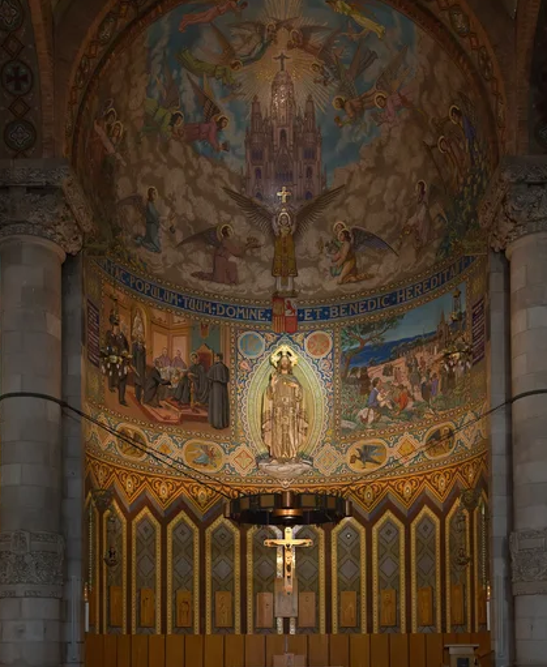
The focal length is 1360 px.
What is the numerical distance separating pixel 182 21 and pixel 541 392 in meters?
9.85

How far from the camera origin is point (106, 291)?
25.1m

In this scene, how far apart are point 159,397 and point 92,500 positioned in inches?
153

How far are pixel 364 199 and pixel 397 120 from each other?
6.05 ft

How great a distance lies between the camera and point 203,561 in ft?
86.2

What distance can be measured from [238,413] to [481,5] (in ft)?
31.5

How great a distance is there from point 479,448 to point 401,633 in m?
4.37

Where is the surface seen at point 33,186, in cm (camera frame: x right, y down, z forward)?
(-381, -234, 2163)

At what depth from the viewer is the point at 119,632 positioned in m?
24.3

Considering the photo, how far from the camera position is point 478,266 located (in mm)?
24221

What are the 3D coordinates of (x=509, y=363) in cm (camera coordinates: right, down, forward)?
(388, 49, 2234)

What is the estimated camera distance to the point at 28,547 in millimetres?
20476

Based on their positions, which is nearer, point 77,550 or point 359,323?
point 77,550

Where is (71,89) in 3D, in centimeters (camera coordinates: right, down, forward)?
(-334, -402, 2249)

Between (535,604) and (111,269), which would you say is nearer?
(535,604)

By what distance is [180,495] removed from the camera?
1032 inches

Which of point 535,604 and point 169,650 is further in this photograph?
point 169,650

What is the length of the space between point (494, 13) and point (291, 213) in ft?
22.8

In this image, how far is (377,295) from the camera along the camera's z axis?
27410mm

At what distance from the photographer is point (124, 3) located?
23085 mm

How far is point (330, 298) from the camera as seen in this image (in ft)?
91.6
